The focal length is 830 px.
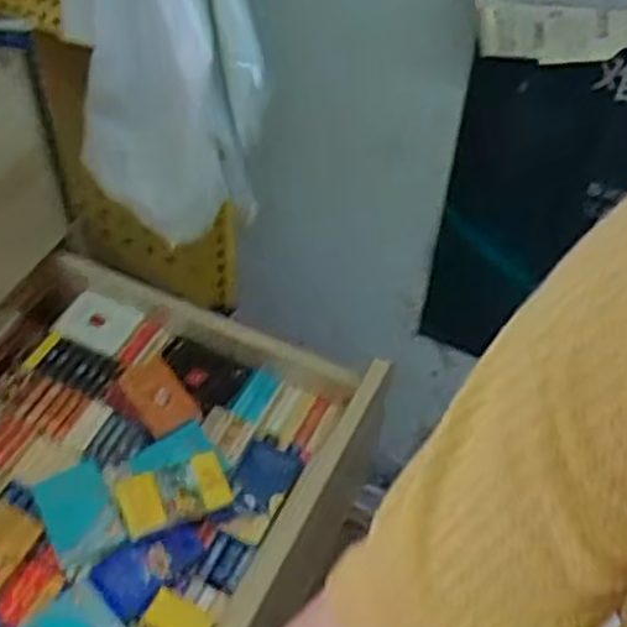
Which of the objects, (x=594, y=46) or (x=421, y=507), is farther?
(x=594, y=46)

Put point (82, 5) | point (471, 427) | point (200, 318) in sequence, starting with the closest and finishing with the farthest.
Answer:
point (471, 427), point (82, 5), point (200, 318)

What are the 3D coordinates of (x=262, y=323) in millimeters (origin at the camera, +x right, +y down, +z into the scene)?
(-73, 14, 1155)

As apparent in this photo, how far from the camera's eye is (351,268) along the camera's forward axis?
1.103m

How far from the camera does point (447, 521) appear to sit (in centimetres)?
30.7

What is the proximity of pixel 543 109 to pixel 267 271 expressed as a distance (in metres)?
0.422

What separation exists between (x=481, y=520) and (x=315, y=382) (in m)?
0.589

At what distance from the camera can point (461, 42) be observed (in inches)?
33.54

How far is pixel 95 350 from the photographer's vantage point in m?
0.934

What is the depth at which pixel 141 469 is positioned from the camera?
0.803 metres

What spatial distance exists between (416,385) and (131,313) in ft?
1.460

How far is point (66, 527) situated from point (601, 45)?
2.070 feet

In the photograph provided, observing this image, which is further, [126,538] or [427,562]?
[126,538]

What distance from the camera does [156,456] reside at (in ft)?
2.686

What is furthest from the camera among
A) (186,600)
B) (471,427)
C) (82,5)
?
(186,600)

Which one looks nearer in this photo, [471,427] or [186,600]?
[471,427]

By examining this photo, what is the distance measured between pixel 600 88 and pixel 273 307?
518mm

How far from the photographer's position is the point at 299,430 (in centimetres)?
89.9

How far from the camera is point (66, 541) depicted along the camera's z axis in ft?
2.484

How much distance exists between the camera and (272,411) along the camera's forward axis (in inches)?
35.30

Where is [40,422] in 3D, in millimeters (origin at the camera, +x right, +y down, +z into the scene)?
(-289, 115, 846)

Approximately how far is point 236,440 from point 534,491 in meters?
0.600

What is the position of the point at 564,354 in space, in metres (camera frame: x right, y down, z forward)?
(0.078, 0.013, 0.271)
